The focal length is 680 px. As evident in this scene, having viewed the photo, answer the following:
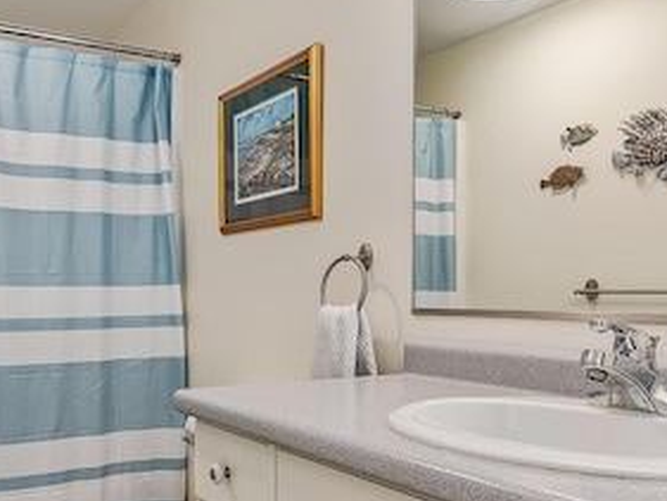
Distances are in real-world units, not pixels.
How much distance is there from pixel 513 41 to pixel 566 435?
76 centimetres

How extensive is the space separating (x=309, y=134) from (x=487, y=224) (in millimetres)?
589

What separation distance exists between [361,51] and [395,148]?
27cm

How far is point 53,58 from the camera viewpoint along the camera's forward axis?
221 cm

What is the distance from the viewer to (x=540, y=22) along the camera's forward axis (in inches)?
53.6

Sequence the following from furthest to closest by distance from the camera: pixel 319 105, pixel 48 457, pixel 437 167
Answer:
pixel 48 457, pixel 319 105, pixel 437 167

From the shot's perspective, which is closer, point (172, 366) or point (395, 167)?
point (395, 167)

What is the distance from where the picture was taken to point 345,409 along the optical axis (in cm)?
106

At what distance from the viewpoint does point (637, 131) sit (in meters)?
1.21

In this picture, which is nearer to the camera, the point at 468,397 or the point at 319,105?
the point at 468,397

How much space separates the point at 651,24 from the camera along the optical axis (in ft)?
3.95

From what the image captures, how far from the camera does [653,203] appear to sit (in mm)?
1185

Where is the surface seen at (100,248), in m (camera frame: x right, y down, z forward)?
(-0.81, -0.01, 2.25)

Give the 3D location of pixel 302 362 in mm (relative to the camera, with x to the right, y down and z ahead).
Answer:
(-94, 307, 1835)

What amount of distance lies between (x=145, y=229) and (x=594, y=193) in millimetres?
1550

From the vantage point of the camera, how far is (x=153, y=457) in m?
2.30

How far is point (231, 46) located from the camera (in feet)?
7.18

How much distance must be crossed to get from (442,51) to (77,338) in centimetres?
147

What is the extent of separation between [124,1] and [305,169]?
4.85 feet

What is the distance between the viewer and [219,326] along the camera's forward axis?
2.22m

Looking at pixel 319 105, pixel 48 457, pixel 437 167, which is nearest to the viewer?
pixel 437 167

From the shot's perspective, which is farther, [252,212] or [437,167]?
[252,212]

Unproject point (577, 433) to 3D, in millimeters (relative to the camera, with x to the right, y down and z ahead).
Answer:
(359, 279, 1073)
